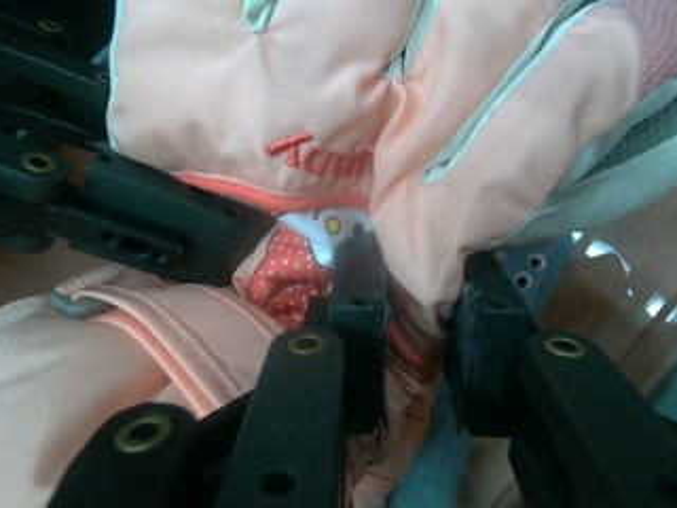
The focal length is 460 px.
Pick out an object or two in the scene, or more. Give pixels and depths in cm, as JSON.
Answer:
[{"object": "glove", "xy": [265, 85], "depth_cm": 8.9}]

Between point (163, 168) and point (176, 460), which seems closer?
point (176, 460)

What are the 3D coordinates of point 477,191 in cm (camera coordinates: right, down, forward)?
(2.4, -1.1, 7.7)

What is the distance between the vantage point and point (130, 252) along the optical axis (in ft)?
0.335

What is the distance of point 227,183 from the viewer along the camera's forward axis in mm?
101

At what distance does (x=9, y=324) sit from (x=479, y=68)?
0.108 m

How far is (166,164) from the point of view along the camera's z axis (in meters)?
0.099

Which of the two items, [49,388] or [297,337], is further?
[49,388]

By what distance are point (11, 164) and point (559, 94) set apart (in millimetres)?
94

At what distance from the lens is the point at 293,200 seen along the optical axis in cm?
10.2

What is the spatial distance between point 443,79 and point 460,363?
0.160ft

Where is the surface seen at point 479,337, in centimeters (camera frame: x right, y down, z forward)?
(2.3, 1.3, 7.3)

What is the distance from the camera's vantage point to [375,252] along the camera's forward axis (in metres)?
0.090

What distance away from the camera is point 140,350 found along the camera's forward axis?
0.100m

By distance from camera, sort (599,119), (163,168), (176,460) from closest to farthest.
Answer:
(176,460)
(599,119)
(163,168)

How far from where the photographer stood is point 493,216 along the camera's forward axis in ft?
0.259

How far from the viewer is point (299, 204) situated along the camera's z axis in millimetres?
102

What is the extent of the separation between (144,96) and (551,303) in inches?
5.48
